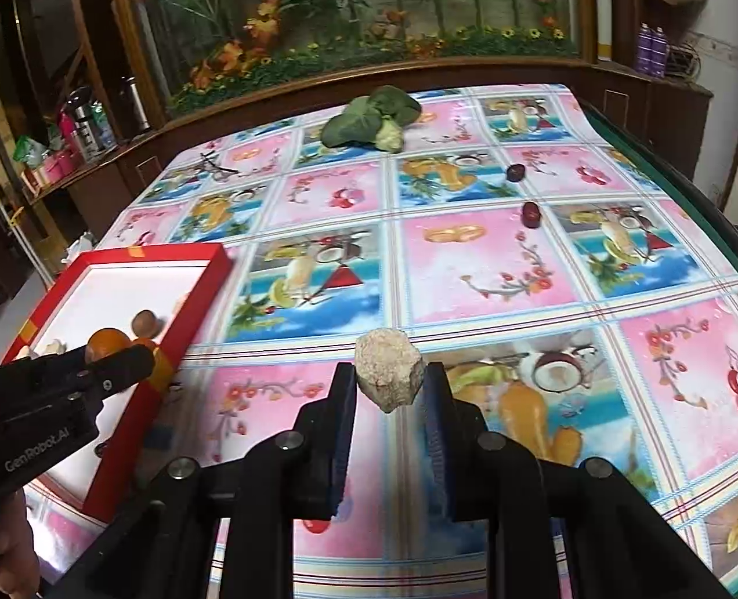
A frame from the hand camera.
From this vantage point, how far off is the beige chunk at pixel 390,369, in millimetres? 116 millimetres
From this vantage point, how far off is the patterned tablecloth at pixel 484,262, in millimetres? 261 millimetres
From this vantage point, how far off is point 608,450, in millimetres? 143 millimetres
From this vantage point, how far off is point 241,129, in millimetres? 1195 millimetres
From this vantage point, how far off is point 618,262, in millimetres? 232 millimetres
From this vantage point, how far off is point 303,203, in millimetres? 376 millimetres
